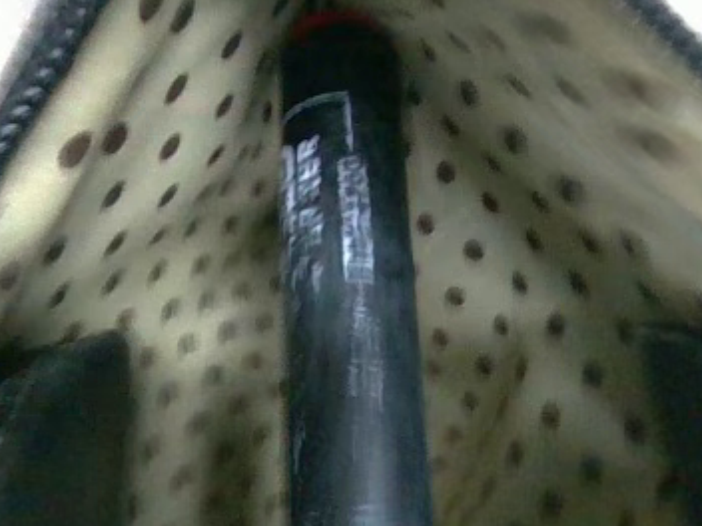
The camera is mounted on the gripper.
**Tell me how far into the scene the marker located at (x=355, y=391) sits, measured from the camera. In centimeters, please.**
9.8 centimeters

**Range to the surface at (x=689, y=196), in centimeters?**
7.6 centimeters

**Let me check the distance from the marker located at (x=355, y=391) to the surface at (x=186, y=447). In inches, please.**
1.4 inches

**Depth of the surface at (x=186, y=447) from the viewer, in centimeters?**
12.0 centimeters

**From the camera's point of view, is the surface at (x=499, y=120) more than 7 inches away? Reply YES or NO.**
NO

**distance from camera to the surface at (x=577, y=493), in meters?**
0.116 meters

